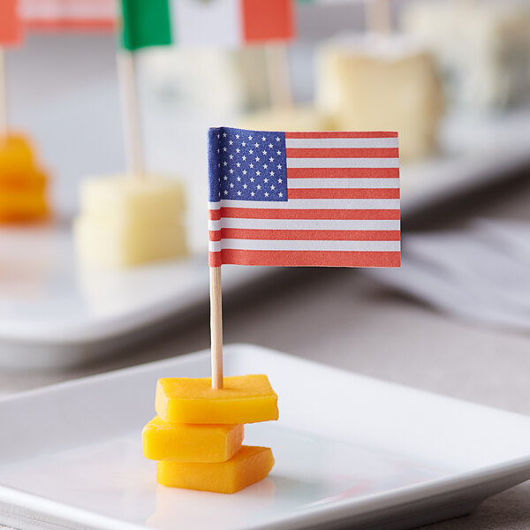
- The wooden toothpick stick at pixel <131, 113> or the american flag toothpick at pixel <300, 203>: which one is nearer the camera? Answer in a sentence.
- The american flag toothpick is closest.
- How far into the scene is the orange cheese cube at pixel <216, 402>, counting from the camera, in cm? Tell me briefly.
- Estimated at 26.3 centimeters.
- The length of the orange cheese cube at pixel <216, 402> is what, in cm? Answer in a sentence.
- I make the orange cheese cube at pixel <216, 402> about 1.9 centimeters.
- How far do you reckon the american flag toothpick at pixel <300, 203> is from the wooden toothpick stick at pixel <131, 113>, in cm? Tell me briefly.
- roughly 16.1 centimeters
